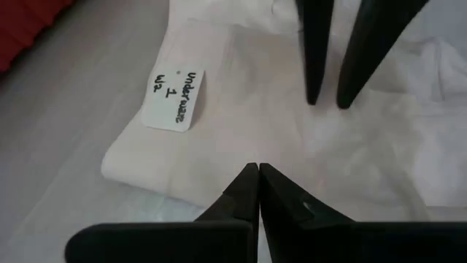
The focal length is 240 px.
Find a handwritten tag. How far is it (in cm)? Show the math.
Location: (174, 84)
Edge pixels: (147, 91), (195, 103)
Size in the image = sqrt((195 - 147)^2 + (103 - 91)^2) = 49 px
Real size: about 3.3 cm
Distance from the camera = focal length * real size / size in the image = 240 * 3.3 / 49 = 16.2 cm
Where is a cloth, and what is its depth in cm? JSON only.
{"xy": [375, 155], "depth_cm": 13.2}
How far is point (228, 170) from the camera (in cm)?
13.1
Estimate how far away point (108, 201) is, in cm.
15.6
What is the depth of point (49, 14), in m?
0.244
